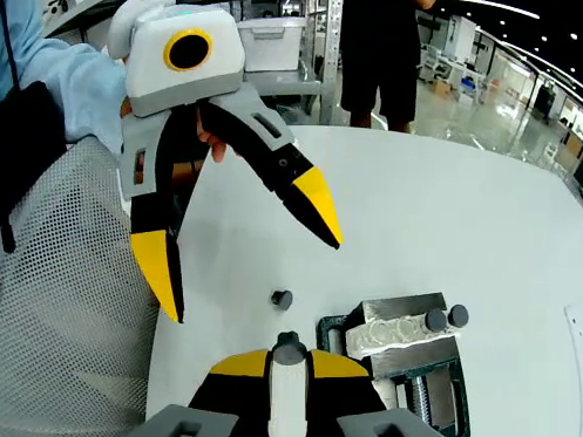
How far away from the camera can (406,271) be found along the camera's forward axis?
248 mm

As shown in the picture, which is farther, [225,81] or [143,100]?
[225,81]

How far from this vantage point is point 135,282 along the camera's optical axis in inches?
8.83

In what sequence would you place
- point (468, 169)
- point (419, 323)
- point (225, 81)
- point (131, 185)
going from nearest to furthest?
point (131, 185), point (225, 81), point (419, 323), point (468, 169)

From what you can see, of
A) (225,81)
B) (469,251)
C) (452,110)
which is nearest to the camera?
(225,81)

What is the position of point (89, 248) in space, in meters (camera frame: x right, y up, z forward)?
(-0.203, -0.029, 0.188)

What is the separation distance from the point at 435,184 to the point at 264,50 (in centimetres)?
90.4

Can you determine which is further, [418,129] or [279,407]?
[418,129]

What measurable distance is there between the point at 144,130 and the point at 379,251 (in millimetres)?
253

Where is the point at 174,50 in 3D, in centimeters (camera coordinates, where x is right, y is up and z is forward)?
(-6.2, 9.0, 9.9)

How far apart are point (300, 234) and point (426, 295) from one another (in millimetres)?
151

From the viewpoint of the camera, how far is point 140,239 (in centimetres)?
10.8

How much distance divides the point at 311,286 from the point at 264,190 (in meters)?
0.152

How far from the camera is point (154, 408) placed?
14.1cm

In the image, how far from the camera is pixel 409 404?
133 mm

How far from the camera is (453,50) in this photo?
3289mm

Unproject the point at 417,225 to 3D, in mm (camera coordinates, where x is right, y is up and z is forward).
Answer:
(164, -8, 296)

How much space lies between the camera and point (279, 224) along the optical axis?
0.290 m

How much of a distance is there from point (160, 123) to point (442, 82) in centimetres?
478.2

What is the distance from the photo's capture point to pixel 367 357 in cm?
15.2

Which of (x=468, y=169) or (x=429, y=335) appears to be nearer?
(x=429, y=335)

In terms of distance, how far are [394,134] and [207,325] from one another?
0.491 metres

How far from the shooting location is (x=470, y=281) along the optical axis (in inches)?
9.27
